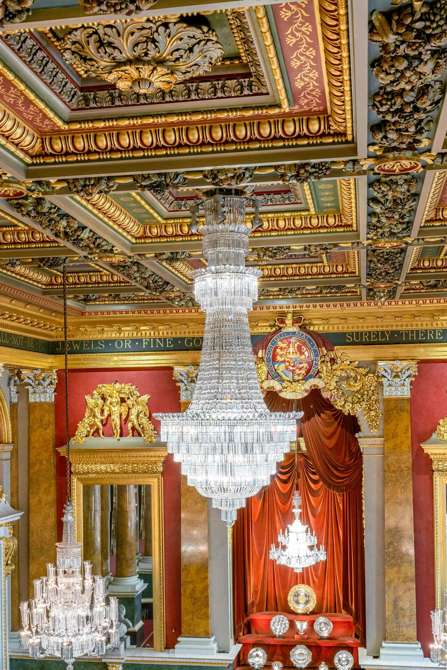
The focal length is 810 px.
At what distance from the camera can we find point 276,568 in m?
13.4

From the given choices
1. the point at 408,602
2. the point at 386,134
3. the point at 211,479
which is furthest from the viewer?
the point at 408,602

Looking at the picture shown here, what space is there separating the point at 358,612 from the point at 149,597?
3466 mm

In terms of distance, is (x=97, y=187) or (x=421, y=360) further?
(x=421, y=360)

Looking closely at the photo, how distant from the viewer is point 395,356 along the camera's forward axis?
40.3ft

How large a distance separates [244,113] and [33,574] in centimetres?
1045

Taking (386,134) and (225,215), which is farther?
(225,215)

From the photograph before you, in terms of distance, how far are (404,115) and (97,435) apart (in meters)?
9.64

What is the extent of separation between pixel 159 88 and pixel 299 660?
1047cm

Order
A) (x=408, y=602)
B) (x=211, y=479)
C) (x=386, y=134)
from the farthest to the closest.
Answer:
1. (x=408, y=602)
2. (x=211, y=479)
3. (x=386, y=134)

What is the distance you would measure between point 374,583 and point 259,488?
7.14 metres

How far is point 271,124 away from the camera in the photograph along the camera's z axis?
4876 millimetres

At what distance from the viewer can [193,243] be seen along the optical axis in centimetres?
798

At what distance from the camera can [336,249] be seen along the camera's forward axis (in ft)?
26.9

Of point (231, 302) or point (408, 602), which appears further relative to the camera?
point (408, 602)

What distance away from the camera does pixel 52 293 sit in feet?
35.6

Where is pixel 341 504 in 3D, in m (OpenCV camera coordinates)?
(1.96, 2.80, 13.17)

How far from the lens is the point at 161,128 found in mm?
4950

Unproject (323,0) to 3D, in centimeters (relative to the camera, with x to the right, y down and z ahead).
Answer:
(43, -143, 364)

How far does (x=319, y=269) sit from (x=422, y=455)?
12.8 feet

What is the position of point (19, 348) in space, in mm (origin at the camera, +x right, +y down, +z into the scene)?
(-3069, 208, 12067)

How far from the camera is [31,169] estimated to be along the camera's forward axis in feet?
17.6

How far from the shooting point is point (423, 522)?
12108mm
